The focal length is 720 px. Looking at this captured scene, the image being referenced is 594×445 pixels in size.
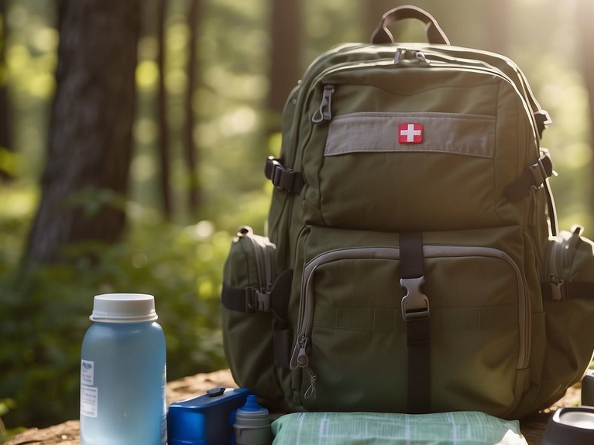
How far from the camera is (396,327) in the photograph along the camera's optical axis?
2190mm

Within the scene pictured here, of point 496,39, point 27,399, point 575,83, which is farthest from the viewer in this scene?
point 575,83

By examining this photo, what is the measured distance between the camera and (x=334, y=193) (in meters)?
2.33

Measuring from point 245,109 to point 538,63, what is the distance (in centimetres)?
713

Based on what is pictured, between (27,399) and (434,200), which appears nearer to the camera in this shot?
(434,200)

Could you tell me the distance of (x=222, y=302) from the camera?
101 inches

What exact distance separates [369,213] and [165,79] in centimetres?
803

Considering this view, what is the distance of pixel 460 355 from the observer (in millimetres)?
2161

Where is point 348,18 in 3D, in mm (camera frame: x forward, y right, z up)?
(18034, 1306, 5103)

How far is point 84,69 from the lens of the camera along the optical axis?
4806 mm

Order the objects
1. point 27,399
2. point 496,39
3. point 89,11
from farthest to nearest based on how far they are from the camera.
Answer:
1. point 496,39
2. point 89,11
3. point 27,399

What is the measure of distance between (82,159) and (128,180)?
0.33 metres

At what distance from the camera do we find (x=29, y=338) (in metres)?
4.21

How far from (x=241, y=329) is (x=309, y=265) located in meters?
0.39

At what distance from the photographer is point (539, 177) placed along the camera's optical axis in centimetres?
231

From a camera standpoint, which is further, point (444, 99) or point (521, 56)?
point (521, 56)

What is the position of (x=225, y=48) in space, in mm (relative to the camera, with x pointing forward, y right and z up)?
(16975, -1648, 4058)

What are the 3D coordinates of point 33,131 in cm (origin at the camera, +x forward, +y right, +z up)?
(3134, -1118, 388)

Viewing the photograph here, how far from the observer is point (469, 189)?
2249mm

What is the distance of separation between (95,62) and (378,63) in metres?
2.90

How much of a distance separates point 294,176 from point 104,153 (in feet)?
8.75

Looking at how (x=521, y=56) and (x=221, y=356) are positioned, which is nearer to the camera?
(x=221, y=356)

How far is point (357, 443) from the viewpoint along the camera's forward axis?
1.92 m
